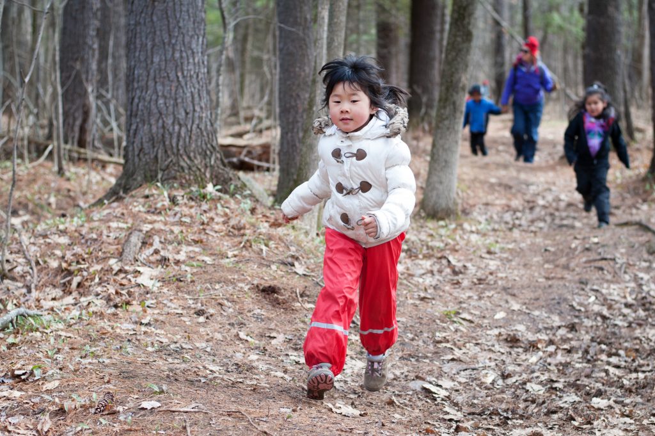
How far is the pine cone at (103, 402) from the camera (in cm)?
306.4
